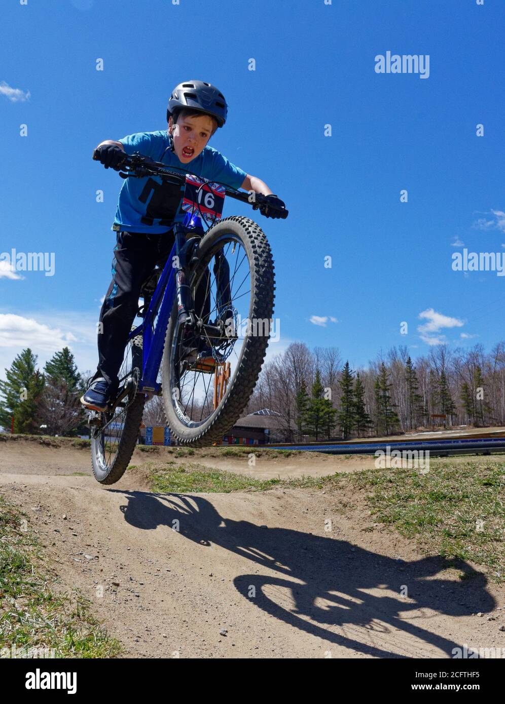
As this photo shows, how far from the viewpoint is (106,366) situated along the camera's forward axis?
5.24 m

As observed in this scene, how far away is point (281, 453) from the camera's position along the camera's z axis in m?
19.8

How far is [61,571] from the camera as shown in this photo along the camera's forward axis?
12.9 ft

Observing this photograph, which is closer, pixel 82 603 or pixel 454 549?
pixel 82 603

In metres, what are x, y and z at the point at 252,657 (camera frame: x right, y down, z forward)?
(0.00, 2.17, 3.26)

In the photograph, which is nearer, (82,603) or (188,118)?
(82,603)

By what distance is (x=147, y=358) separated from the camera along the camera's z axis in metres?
5.06

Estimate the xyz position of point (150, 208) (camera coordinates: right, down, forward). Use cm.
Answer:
(-113, -159, 509)

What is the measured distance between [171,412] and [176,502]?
220 cm

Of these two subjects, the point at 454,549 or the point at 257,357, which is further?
the point at 454,549

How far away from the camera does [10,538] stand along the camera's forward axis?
405 centimetres

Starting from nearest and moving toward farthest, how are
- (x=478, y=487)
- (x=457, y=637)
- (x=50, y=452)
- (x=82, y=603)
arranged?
(x=82, y=603) → (x=457, y=637) → (x=478, y=487) → (x=50, y=452)

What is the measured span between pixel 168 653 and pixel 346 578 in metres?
2.78

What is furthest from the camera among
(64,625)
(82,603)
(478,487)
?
(478,487)

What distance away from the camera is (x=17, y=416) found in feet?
162

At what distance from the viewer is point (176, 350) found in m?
5.07

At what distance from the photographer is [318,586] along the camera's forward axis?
4.92m

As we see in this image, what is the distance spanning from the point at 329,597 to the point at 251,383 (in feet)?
8.21

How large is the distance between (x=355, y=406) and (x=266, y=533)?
184 ft

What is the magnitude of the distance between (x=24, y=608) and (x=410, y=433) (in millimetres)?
63068

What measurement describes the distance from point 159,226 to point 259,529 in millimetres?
4184

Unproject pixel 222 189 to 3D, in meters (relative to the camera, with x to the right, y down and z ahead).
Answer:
(-0.32, -1.75, 4.94)

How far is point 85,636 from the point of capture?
2807 millimetres
